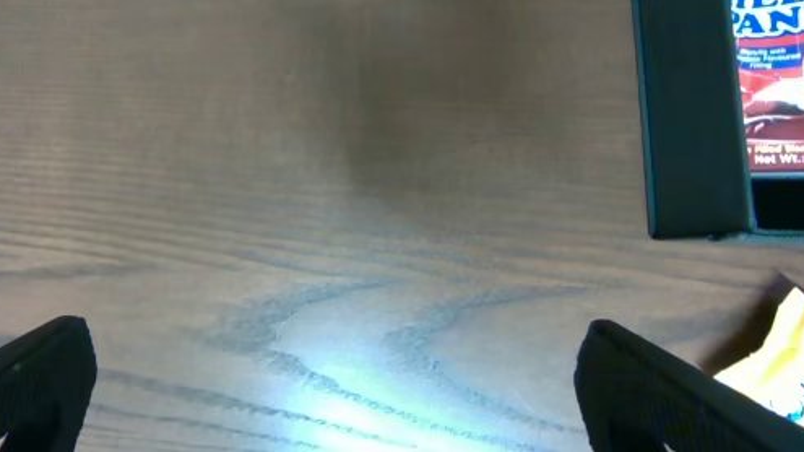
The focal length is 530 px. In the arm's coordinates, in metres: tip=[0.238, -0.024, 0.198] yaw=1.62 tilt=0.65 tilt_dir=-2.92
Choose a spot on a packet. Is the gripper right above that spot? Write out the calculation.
Packet: pixel (790, 376)
Spot straight below the gripper: (375, 286)
Gap right in the picture ~ 0.196 m
Gap up in the picture ~ -0.038 m
Picture right, in the arm's axes = (cos(yaw), sin(yaw)) = (cos(1.62), sin(1.62)) = (-0.049, 0.999)
Picture up, in the arm's axes = (-sin(yaw), cos(yaw)) = (-0.999, -0.049)
Move = gap right * picture right + gap up * picture up = 0.196 * (-0.049, 0.999) + (-0.038) * (-0.999, -0.049) = (0.028, 0.198) m
Goal = tip + move = (0.238, -0.024) + (0.028, 0.198) = (0.266, 0.174) m
Distance to move = sqrt(0.028**2 + 0.198**2) = 0.200 m
Lined up (within 0.02 m)? 0.200 >= 0.02, so no
